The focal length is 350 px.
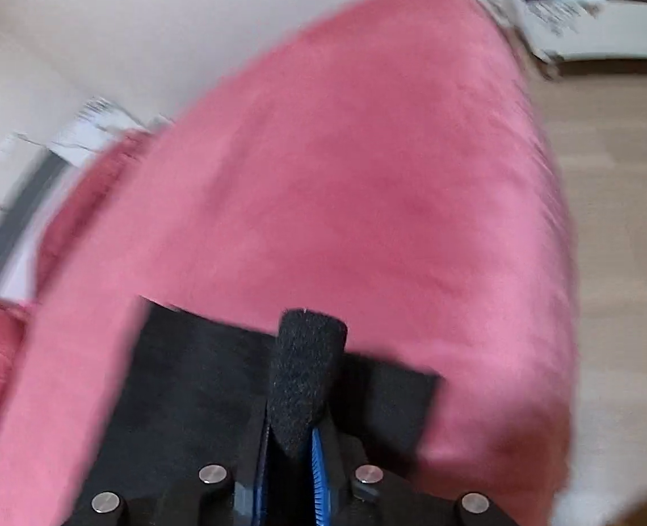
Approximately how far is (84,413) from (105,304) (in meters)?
0.180

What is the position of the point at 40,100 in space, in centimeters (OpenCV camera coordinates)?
(-177.2, -115.6, 153.7)

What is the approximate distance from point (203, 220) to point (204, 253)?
0.200 feet

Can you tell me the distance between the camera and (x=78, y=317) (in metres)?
0.528

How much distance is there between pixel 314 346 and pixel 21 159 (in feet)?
7.592

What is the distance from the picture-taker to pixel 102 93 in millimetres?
1744

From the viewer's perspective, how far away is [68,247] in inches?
40.02

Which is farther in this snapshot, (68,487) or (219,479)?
(68,487)

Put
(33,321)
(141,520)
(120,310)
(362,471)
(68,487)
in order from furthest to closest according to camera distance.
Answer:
(33,321)
(120,310)
(68,487)
(362,471)
(141,520)

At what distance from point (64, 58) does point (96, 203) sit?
1.531 metres

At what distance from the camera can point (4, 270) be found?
49.99 inches

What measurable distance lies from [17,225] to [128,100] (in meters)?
1.009

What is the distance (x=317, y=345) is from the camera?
0.116 m

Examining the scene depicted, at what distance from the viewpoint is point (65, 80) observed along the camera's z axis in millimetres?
1670

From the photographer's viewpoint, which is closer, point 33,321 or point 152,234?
point 152,234

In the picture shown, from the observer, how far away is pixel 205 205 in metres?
0.403

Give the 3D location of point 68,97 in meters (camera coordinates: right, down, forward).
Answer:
(-1.631, -1.185, 1.685)

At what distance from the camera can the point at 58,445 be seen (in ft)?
1.075

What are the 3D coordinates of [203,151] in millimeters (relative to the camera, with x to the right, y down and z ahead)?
(-198, -194, 550)

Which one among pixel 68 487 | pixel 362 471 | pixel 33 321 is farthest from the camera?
pixel 33 321

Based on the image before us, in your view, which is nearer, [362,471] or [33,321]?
[362,471]

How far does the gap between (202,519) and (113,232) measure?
30.16 inches

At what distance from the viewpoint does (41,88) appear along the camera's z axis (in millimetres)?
1542
